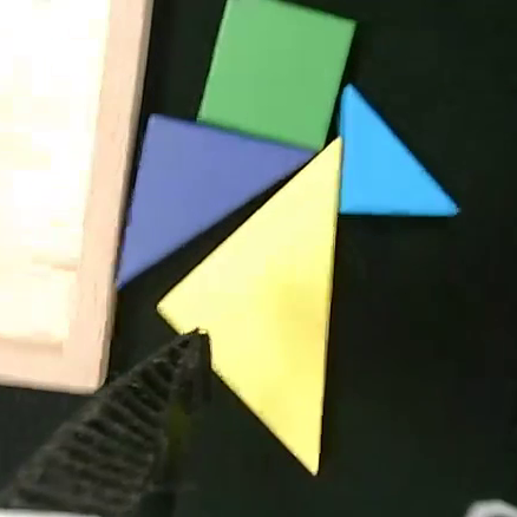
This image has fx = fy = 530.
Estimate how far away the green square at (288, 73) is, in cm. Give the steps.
True size ~ 3.6 cm
Edges: (212, 53), (339, 87)
Apparent size = sqrt((339 - 212)**2 + (87 - 53)**2) = 131 px
Depth = focal length * true size / apparent size = 530 * 3.6 / 131 = 14.6 cm
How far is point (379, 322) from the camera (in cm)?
16.4
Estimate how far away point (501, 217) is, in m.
0.161
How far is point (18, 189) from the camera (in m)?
0.155
